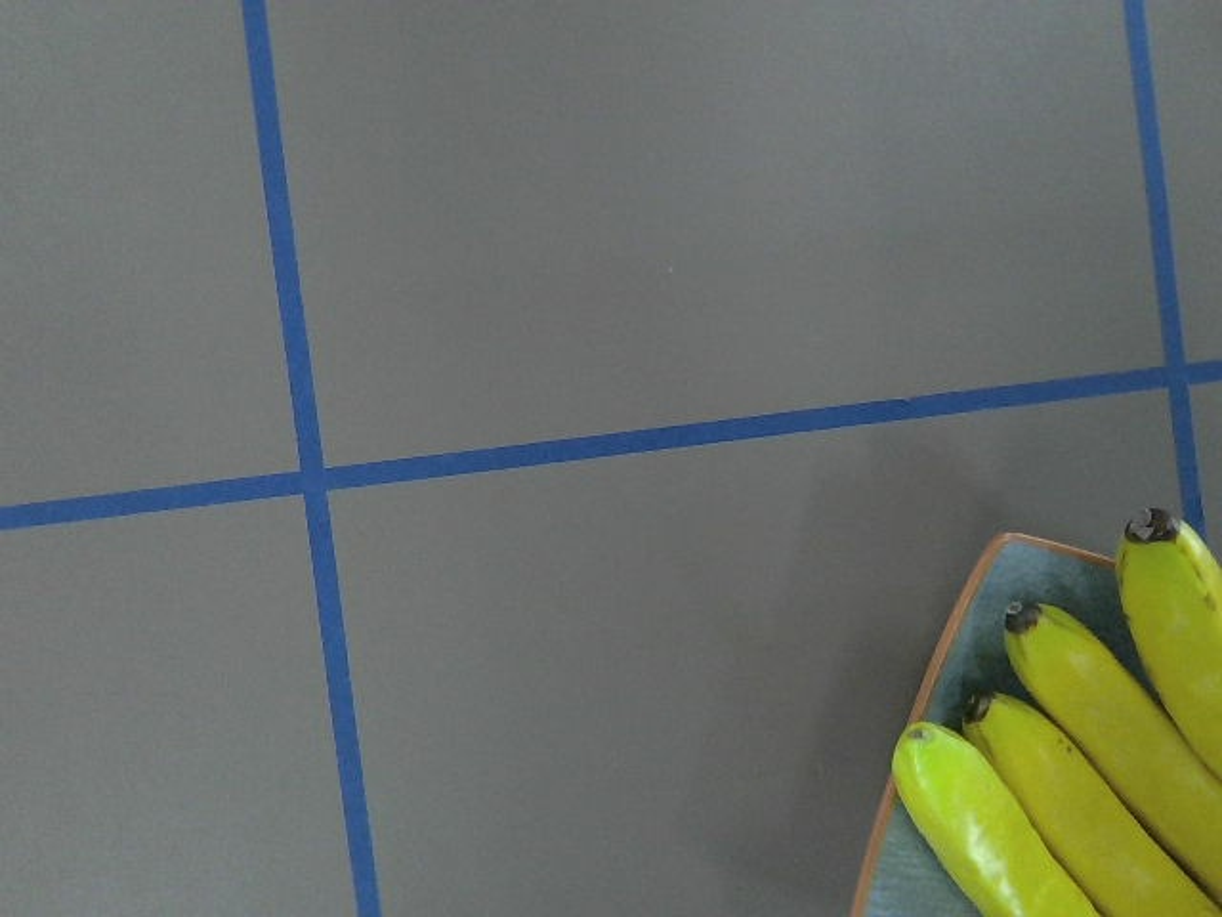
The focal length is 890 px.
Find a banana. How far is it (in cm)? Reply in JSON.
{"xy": [974, 822], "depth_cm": 33.1}
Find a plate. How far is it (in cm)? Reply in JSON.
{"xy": [1020, 568], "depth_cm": 35.3}
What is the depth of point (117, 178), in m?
0.38
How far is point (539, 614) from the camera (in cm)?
39.8
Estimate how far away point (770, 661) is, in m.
0.41
